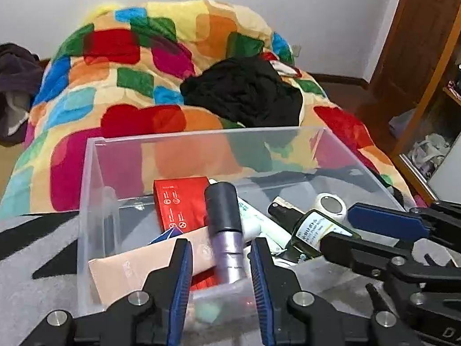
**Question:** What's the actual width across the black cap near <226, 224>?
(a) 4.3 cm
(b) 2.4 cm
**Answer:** b

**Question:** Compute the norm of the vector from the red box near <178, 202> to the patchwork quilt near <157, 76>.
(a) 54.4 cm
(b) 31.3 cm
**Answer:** a

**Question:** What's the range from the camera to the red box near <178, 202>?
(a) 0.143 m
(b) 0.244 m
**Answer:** b

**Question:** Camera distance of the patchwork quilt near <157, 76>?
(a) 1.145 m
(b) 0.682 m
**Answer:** b

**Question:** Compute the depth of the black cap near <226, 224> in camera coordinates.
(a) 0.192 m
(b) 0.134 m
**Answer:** a

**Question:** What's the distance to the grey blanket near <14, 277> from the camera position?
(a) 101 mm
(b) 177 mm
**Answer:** b

